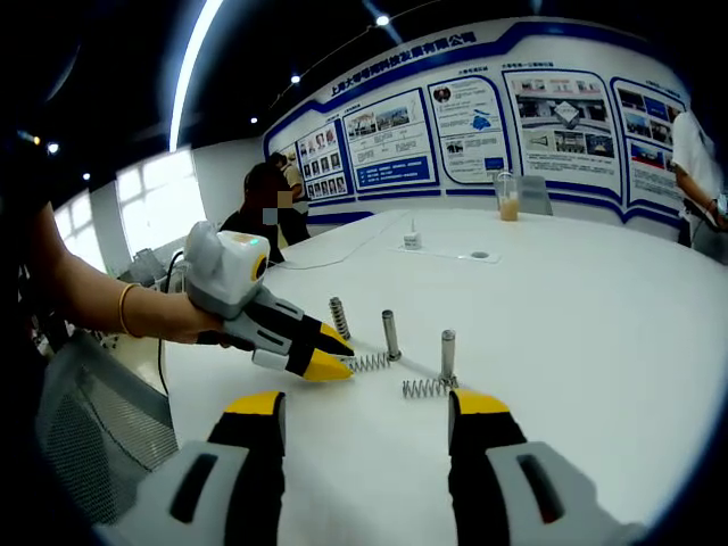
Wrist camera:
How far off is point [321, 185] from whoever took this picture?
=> About 3420 millimeters.
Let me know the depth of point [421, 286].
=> About 400 millimeters.
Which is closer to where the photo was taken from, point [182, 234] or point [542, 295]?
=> Point [542, 295].
